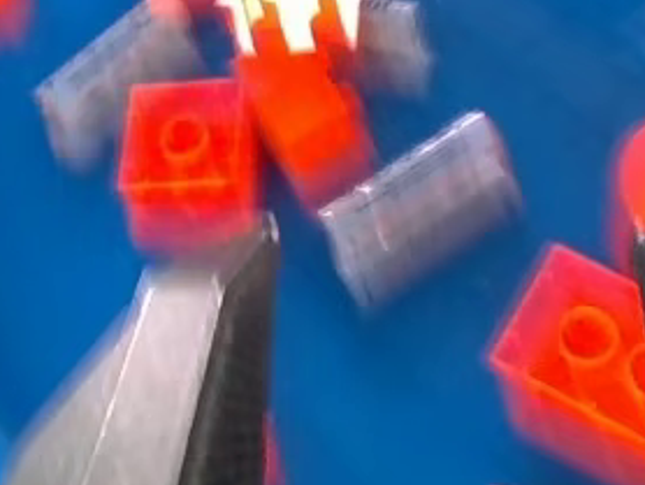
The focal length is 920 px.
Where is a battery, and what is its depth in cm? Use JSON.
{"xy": [418, 207], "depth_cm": 19.7}
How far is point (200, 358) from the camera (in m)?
0.07
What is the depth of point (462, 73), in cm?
21.7
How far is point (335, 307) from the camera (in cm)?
19.6
